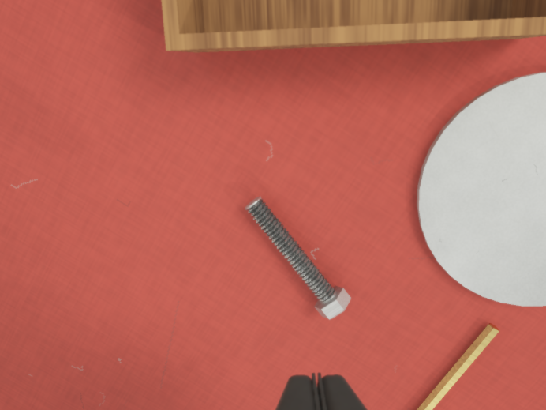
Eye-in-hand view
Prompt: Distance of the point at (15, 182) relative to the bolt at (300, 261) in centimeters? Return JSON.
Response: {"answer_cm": 12.3}

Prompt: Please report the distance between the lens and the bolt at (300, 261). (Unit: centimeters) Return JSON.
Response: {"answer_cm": 19.0}

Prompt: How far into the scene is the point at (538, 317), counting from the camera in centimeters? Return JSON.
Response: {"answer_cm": 19.6}

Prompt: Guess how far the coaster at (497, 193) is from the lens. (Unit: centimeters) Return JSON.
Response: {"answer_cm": 18.0}

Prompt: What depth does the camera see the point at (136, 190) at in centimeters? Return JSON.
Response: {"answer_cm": 19.9}

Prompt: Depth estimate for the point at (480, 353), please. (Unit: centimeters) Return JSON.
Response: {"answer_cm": 20.3}

